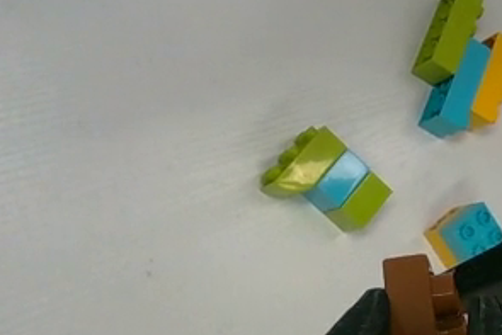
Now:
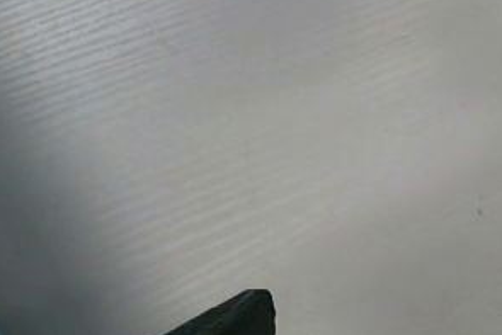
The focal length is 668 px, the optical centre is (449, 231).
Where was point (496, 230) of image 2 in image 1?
[166, 290]
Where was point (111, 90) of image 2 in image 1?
out of view
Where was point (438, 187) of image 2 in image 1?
[108, 250]
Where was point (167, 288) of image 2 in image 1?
out of view
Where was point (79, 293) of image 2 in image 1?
out of view
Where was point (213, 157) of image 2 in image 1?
out of view
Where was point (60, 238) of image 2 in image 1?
out of view
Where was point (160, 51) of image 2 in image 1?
out of view
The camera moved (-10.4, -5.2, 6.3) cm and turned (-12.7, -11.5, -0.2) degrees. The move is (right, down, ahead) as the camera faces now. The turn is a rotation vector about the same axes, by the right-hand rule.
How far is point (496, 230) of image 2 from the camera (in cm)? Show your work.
Same point in image 1: (166, 290)
Lens distortion: small
Corrected for the turn = (166, 290) rotated by (12.7, 11.5, 0.2) degrees = (313, 141)
Disparity in x = 313 - 496 = -183 px
Pixels from centre = 313 - 449 = -136 px
Depth = (focal length × move right - pixels from centre × move ahead) / disparity = (668 × (-10.4) - (-136) × 6.3) / (-183) = (-6947.2 - (-856.8)) / (-183) = -6090.4 / (-183) = 33.3 cm
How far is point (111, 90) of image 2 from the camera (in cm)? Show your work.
Same point in image 1: out of view, so can't triangulate
Depth ≈ 26.6 cm
